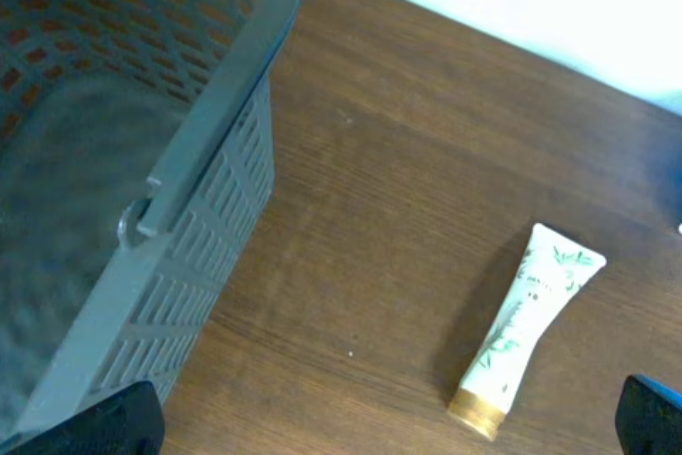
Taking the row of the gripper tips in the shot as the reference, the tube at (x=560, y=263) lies above it.
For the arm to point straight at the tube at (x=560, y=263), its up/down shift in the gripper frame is 14.7cm down.
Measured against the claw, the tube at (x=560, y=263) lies right.
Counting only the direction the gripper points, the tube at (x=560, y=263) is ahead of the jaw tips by 32.9cm.
